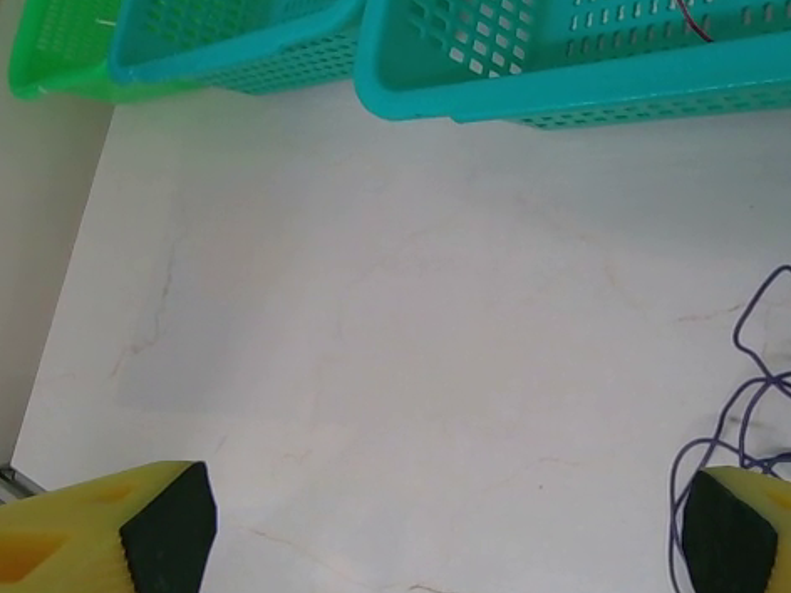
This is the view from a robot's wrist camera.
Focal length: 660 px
what's the in-plane offset to the perforated green basket at (522, 4) from the tool tip's line
Use a full sentence.
Getting the TCP in line with the perforated green basket at (522, 4) takes 0.040 m right and 0.036 m up.

What forward advance puts the fingertips level with the perforated green basket at (522, 4)? Use a full sentence.
Projected onto the approach axis, the distance from the fingertips to the perforated green basket at (522, 4) comes to 0.312 m.

